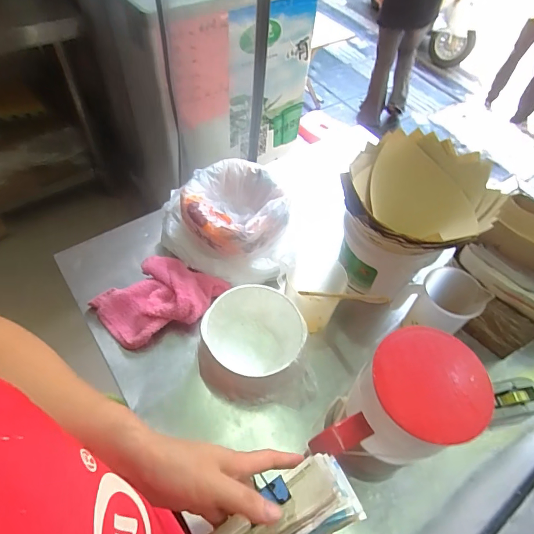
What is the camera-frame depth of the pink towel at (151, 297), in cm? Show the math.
Opposite edges: (125, 349), (220, 279)
Actual span across the view ≈ 20.4 cm
Span in pixels = √((220 - 125)² + (349 - 279)²) = 118 px
Focal length ≈ 380 px
Distance from the camera = focal length · actual span / span in pixels = 380 · 20.4 / 118 = 65.7 cm
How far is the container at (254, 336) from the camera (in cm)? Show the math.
Opposite edges: (200, 331), (307, 331)
Actual span across the view ≈ 17.4 cm
Span in pixels = 307 - 200 = 107 px
Distance from the camera = focal length · actual span / span in pixels = 380 · 17.4 / 107 = 61.8 cm
